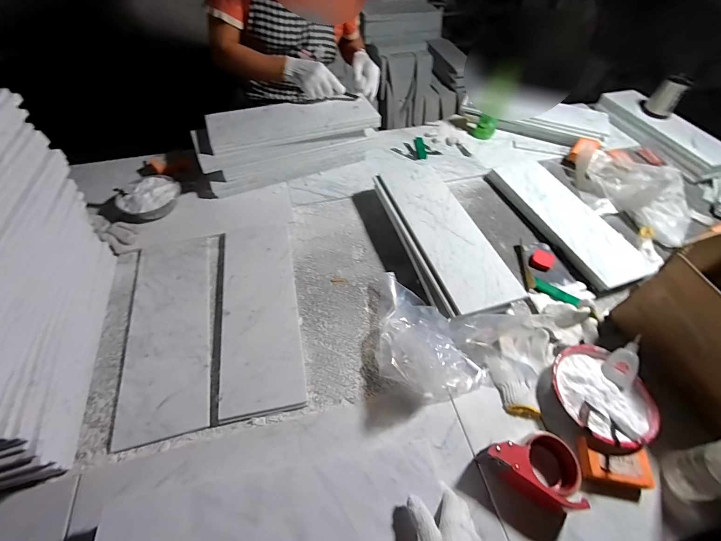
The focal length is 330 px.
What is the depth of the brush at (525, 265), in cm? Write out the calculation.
Edges: (519, 239), (532, 290)
Real size parallel to the image plane ≈ 12.7 cm
Size in pixels = √((532 - 519)² + (290 - 239)²) = 53 px
Distance from the camera = focal length × real size / size in pixels = 330 × 12.7 / 53 = 79.1 cm
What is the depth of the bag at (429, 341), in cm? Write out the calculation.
Edges: (380, 299), (485, 383)
Real size parallel to the image plane ≈ 25.6 cm
Size in pixels = √((485 - 380)² + (383 - 299)²) = 134 px
Distance from the camera = focal length × real size / size in pixels = 330 × 25.6 / 134 = 63.0 cm
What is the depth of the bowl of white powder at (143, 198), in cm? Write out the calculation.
Edges: (121, 214), (179, 184)
Real size parallel to the image plane ≈ 17.4 cm
Size in pixels = √((179 - 121)² + (214 - 184)²) = 65 px
Distance from the camera = focal length × real size / size in pixels = 330 × 17.4 / 65 = 88.3 cm
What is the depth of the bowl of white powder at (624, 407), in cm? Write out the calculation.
Edges: (566, 347), (641, 448)
Real size parallel to the image plane ≈ 21.9 cm
Size in pixels = √((641 - 566)² + (448 - 347)²) = 126 px
Distance from the camera = focal length × real size / size in pixels = 330 × 21.9 / 126 = 57.4 cm
